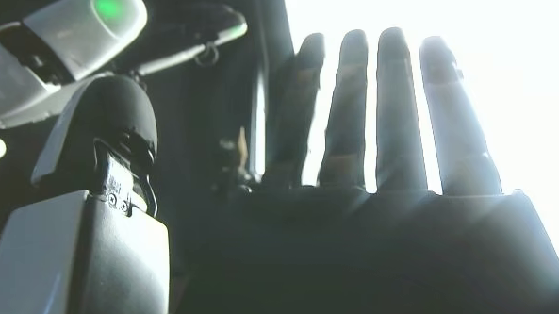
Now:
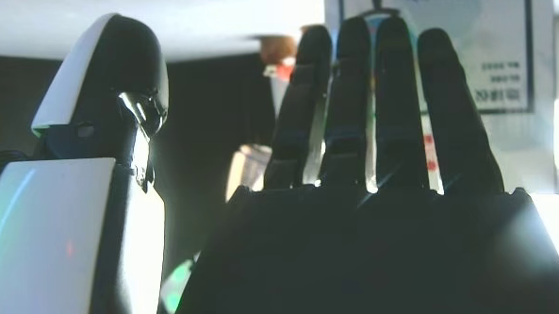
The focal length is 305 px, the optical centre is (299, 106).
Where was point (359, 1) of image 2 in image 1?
out of view
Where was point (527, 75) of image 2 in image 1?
out of view
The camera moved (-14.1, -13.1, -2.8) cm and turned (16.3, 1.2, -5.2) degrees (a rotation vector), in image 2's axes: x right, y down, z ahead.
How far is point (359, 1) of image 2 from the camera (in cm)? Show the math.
Same point in image 1: out of view, so can't triangulate
Depth ≈ 18.7 cm
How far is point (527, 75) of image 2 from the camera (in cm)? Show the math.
Same point in image 1: out of view, so can't triangulate
Depth ≈ 16.4 cm
